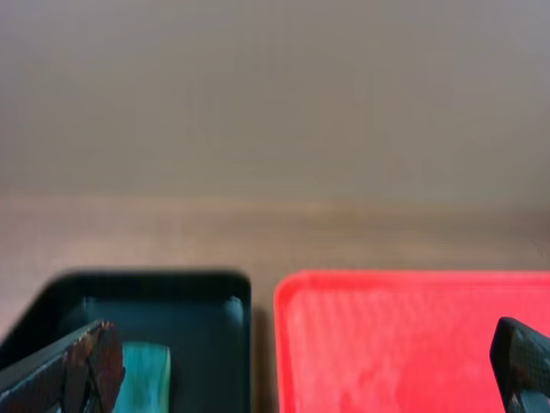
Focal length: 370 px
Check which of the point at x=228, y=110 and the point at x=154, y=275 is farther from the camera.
point at x=228, y=110

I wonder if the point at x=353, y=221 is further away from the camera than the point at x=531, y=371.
Yes.

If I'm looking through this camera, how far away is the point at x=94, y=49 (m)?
0.529

